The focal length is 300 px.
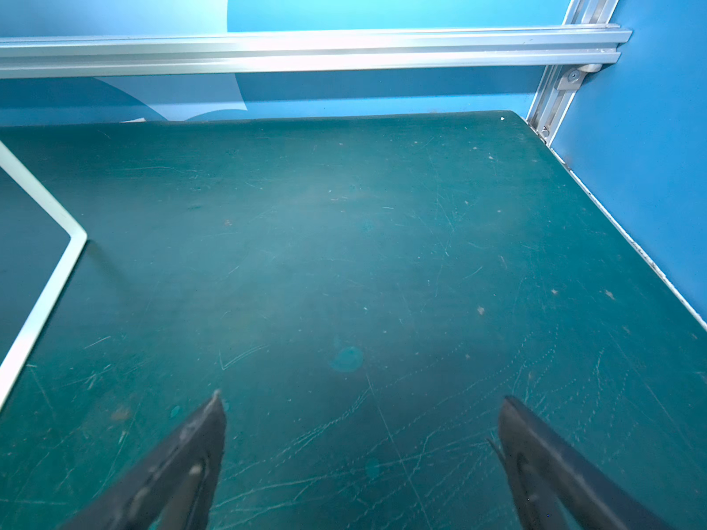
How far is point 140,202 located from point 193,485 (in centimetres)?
29.5

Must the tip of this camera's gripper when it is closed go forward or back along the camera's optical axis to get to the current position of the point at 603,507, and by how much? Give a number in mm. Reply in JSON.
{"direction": "back", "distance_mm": 38}

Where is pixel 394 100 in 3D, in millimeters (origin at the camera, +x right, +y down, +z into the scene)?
(58, -215, 405)

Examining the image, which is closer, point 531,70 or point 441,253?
point 441,253

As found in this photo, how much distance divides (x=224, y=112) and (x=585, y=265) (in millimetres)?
470

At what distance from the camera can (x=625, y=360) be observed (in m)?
0.205

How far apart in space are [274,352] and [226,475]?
2.57 inches

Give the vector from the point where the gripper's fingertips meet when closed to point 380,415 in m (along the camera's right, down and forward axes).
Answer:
(0.015, 0.038, 0.084)

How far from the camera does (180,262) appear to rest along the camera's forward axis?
0.819 ft

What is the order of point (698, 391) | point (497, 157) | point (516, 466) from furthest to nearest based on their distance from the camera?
point (497, 157)
point (698, 391)
point (516, 466)

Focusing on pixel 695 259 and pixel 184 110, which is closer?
pixel 695 259

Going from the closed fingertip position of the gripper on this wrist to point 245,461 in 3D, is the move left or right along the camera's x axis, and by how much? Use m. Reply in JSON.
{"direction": "left", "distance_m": 0.060}

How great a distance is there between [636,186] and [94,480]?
480mm

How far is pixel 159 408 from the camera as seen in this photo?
18.1 cm

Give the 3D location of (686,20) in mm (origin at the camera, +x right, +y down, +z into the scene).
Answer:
(294, -201, 249)

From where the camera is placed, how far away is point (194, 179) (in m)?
0.323

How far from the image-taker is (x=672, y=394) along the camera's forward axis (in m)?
0.192

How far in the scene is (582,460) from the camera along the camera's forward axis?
0.069 metres

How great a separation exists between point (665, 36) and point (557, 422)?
13.61 inches

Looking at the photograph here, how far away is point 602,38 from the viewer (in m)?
0.308

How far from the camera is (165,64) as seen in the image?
0.326 metres

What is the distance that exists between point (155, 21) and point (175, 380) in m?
0.385

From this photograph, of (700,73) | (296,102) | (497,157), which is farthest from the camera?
(296,102)

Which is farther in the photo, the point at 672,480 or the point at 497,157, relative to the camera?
the point at 497,157

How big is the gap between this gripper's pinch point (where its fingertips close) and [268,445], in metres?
0.100

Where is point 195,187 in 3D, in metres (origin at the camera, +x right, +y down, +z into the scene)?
(-0.168, -0.077, 0.313)

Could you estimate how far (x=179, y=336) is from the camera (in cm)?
20.9
